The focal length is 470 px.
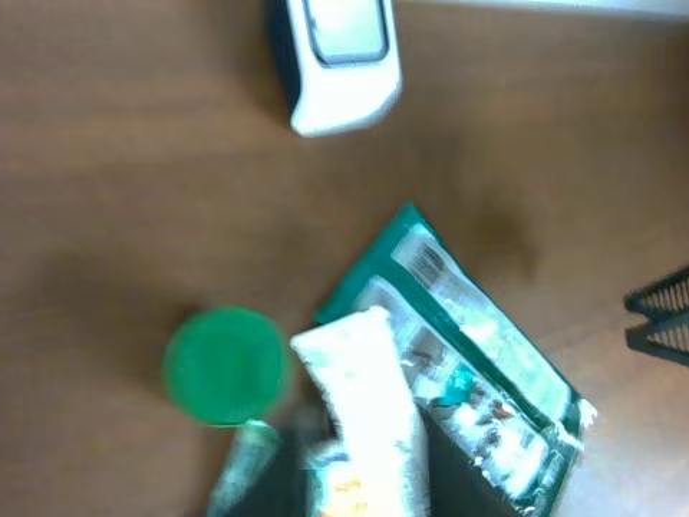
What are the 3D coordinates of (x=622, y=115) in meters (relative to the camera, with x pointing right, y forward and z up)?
(0.382, 0.617, 0.196)

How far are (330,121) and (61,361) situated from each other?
0.887 feet

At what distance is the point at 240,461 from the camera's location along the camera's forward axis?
0.330 m

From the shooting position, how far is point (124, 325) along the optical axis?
321mm

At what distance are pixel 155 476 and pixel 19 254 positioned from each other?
16.7cm

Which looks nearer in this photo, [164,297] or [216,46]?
[164,297]

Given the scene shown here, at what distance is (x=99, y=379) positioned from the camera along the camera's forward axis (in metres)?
0.309

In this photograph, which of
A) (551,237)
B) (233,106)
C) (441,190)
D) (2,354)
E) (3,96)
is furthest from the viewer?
(551,237)

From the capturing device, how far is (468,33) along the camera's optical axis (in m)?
0.515

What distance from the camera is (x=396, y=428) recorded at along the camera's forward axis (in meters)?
0.354

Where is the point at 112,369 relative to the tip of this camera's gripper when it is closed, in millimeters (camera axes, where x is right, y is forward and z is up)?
(-156, 218, -39)

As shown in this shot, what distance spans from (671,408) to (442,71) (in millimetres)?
490

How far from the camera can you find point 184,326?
0.336 meters

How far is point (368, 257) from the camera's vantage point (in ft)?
1.309

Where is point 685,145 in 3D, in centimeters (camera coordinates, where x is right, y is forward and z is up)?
(51.9, 67.6, 17.2)

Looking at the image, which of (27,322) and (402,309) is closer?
(27,322)

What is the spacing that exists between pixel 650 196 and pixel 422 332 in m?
0.437

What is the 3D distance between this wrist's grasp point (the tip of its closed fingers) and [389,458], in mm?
278

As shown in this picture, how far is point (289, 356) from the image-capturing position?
0.362 m

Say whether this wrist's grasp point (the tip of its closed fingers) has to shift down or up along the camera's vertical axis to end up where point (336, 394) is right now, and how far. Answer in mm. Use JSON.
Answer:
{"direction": "down", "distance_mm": 67}

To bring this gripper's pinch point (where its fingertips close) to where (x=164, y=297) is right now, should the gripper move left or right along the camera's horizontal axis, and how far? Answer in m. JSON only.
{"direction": "left", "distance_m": 0.130}

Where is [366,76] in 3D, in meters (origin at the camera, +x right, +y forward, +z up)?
(0.018, 0.368, 0.144)

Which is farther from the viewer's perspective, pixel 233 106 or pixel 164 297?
pixel 233 106

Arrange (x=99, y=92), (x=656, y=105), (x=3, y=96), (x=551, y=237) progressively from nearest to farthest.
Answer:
(x=3, y=96) < (x=99, y=92) < (x=551, y=237) < (x=656, y=105)

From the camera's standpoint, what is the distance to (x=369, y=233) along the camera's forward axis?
1.356ft

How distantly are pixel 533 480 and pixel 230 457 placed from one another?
10.96 inches

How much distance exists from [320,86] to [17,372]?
10.87 inches
